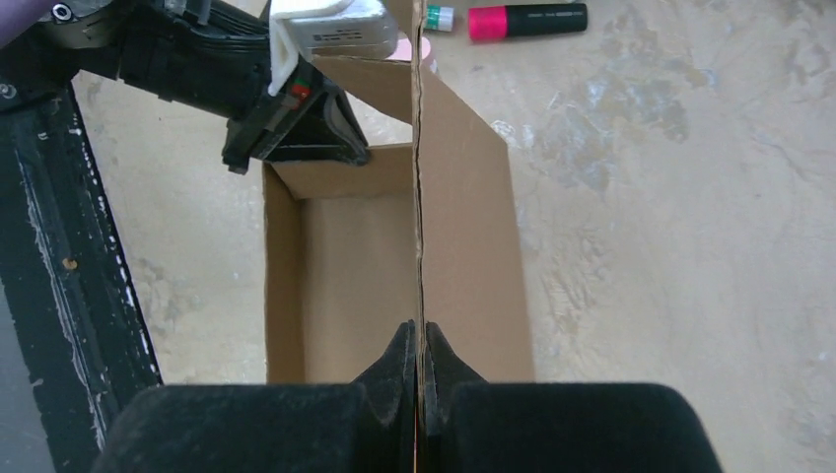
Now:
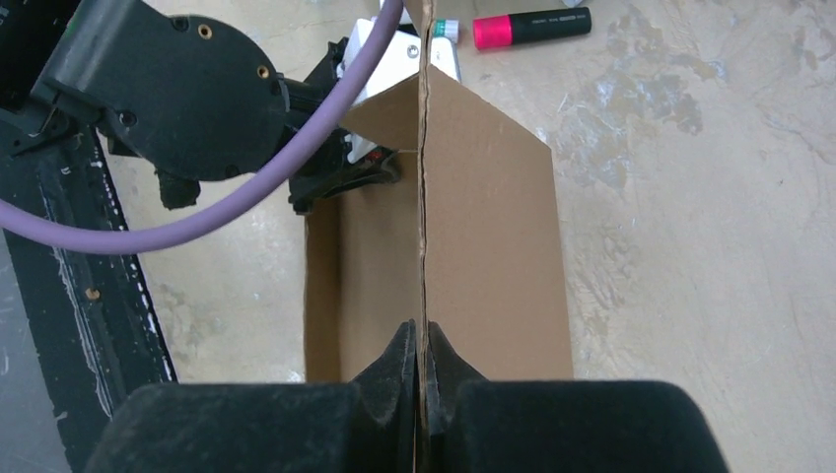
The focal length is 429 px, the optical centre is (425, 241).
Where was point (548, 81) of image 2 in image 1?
[540, 77]
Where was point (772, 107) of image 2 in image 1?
[757, 120]
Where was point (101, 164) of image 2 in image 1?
[80, 131]
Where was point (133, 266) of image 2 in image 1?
[112, 238]
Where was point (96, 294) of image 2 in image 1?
[73, 264]
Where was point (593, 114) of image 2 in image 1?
[582, 115]
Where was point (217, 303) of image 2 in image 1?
[196, 280]
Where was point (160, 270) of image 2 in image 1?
[139, 244]
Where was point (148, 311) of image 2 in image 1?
[126, 285]
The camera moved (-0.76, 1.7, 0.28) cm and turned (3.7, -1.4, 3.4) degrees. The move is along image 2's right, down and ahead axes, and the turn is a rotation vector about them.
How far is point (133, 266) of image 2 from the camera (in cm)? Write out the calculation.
In image 1: (112, 238)
Lens distortion: small
Corrected for the turn = (112, 238) rotated by (-3.7, 1.4, -3.4) degrees = (128, 284)
Shift in y = 284 - 266 = 18 px
Pixels from centre = 284 - 241 = 43 px
Depth = (focal length * move down - pixels from centre * move ahead) / shift = (429 * 1.7 - 43 * 0.28) / 18 = (729.3 - 12.04) / 18 = 717.26 / 18 = 39.8 cm
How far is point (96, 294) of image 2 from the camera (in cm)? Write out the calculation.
In image 1: (73, 264)
Lens distortion: small
Corrected for the turn = (73, 264) rotated by (-3.7, 1.4, -3.4) degrees = (91, 312)
Shift in y = 312 - 294 = 18 px
Pixels from centre = 312 - 241 = 71 px
Depth = (focal length * move down - pixels from centre * move ahead) / shift = (429 * 1.7 - 71 * 0.28) / 18 = (729.3 - 19.88) / 18 = 709.42 / 18 = 39.4 cm
